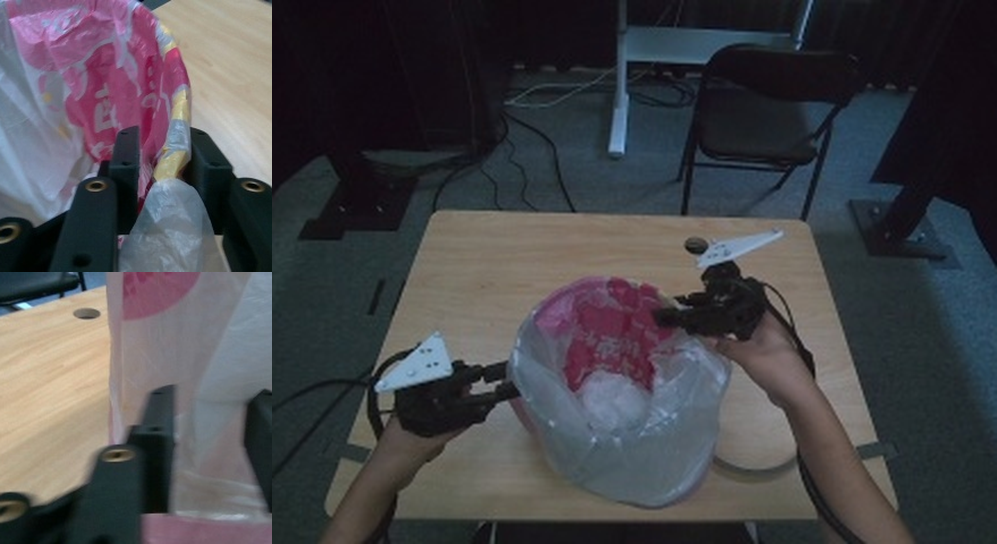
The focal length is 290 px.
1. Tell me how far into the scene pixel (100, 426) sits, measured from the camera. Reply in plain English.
Around 0.344 m.
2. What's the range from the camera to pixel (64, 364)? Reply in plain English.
Depth: 0.435 m.
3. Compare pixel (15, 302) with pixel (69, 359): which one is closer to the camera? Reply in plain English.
Pixel (69, 359) is closer to the camera.
